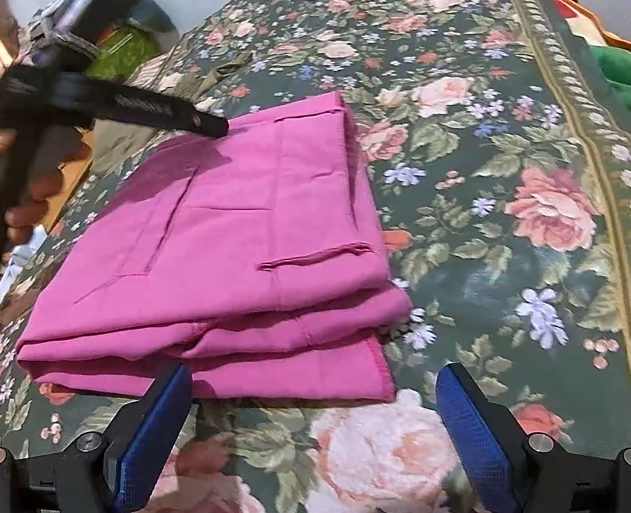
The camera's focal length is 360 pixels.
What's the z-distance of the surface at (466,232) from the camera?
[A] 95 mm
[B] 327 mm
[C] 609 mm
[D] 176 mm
D
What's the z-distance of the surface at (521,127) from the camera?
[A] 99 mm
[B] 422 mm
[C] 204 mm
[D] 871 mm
C
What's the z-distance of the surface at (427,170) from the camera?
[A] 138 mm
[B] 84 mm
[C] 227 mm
C
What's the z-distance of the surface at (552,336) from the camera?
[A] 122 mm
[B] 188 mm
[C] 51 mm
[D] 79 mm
A
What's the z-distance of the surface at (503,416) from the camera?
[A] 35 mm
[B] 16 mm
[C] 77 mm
C
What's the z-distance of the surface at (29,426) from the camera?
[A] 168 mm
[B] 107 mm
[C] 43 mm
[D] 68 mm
B
